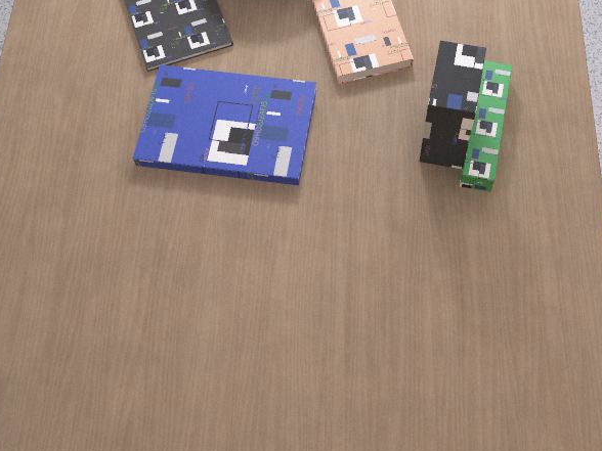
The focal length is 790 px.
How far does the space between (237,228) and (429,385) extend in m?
0.34

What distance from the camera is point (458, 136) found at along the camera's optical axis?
41.38 inches

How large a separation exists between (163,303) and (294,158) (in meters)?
0.27

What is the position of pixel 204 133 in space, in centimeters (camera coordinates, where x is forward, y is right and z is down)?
(115.3, -14.0, -13.4)

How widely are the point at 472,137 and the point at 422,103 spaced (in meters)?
0.11

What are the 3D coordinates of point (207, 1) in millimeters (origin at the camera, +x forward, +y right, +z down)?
(1269, -149, -359)

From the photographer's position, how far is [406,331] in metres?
1.03

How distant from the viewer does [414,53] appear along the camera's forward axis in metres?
1.22

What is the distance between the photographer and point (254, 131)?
1150mm

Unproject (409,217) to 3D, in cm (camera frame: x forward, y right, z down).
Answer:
(110.1, 15.2, -1.2)

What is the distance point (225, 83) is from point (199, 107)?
57 mm

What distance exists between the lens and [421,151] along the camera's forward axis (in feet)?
3.64

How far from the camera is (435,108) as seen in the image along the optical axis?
100.5 centimetres

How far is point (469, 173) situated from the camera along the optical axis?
1.08 meters

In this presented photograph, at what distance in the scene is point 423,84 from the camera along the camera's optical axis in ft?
3.91

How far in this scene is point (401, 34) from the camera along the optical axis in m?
1.21

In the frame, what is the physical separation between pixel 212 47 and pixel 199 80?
7.1 cm
